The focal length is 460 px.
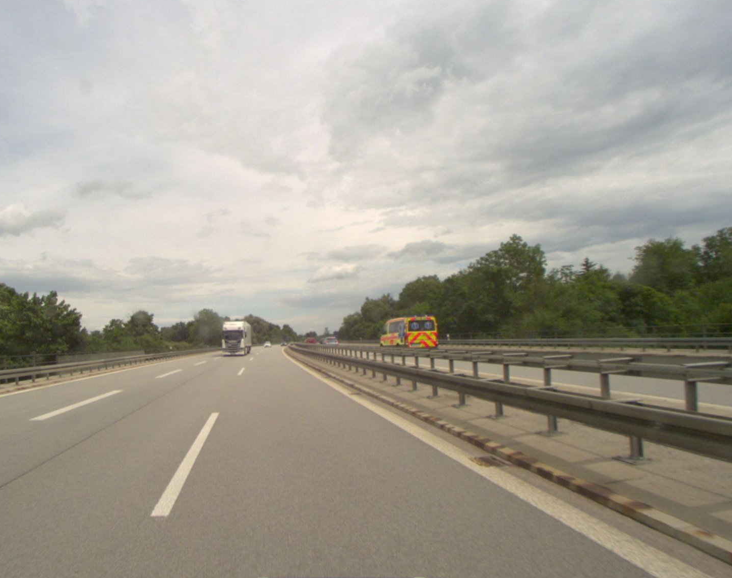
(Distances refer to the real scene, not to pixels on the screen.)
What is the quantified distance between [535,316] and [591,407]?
45.4 m

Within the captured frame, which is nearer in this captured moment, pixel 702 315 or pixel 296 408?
pixel 296 408

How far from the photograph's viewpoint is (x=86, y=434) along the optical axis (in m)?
7.44

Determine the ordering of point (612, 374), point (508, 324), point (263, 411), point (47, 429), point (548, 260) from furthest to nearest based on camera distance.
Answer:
point (548, 260) → point (508, 324) → point (263, 411) → point (47, 429) → point (612, 374)

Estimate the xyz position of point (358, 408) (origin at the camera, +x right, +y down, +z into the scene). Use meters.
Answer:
(-0.26, 2.80, 10.81)

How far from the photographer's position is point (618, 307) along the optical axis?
6610cm

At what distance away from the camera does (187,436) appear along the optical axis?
7.51m

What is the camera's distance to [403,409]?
10.0 meters

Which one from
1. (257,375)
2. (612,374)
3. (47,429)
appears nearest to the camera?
(612,374)

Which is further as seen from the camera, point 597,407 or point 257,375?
point 257,375

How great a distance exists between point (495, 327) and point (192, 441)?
6686cm

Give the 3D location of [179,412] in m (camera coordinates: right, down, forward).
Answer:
(-4.48, 2.91, 10.16)

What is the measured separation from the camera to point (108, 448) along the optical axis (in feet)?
21.3

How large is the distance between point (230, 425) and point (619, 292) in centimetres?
6735

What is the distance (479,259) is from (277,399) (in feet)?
203

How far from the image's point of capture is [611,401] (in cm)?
849

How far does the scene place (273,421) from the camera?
911cm

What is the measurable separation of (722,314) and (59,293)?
232 feet

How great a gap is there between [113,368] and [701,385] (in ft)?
94.4

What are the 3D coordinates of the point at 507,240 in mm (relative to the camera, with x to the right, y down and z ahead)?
(20687, -6959, 80564)

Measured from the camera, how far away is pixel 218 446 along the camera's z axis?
6.82 metres

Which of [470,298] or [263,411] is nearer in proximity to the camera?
[263,411]

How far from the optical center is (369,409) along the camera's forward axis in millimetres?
10664
